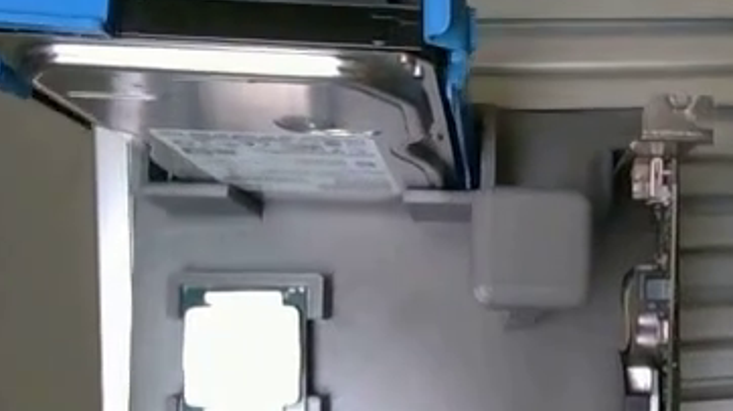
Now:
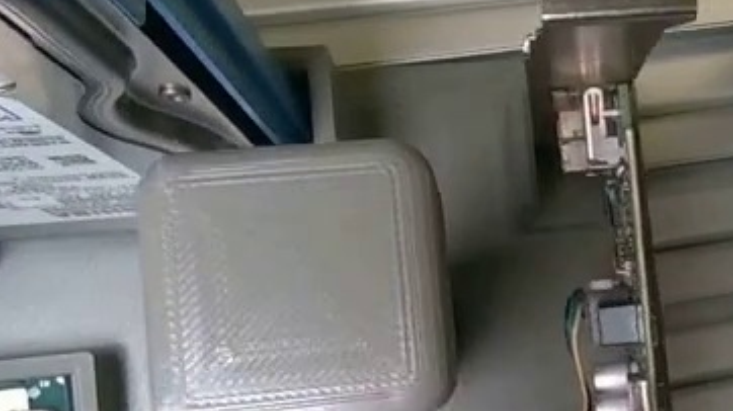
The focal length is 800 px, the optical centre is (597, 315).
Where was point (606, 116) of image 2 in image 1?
[663, 173]
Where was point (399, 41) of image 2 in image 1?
[523, 92]
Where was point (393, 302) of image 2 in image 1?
[574, 258]
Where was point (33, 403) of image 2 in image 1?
[285, 302]
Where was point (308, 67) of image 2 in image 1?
[484, 115]
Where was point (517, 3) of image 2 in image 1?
[607, 76]
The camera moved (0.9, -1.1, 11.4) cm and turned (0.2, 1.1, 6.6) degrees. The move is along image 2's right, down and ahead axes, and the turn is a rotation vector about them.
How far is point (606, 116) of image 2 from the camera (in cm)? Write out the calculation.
In image 1: (663, 173)
Lens distortion: small
Corrected for the turn = (663, 173) rotated by (-0.2, -1.1, -6.6) degrees = (631, 170)
Disparity in y = 170 − 116 = 54 px
Pixels from centre = 170 − 315 = -145 px
Depth = (focal length × move down − pixels from centre × move ahead) ÷ disparity = (800 × (-1.1) − (-145) × 11.4) ÷ 54 = (-880 − (-1653)) ÷ 54 = 773 ÷ 54 = 14.3 cm
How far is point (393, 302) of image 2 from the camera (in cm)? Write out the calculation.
In image 1: (574, 258)
Lens distortion: small
Corrected for the turn = (574, 258) rotated by (-0.2, -1.1, -6.6) degrees = (552, 265)
Disparity in x = 552 − 393 = 159 px
Pixels from centre = 552 − 597 = -45 px
Depth = (focal length × move right − pixels from centre × move ahead) ÷ disparity = (800 × 0.9 − (-45) × 11.4) ÷ 159 = (720 − (-513)) ÷ 159 = 1233 ÷ 159 = 7.8 cm
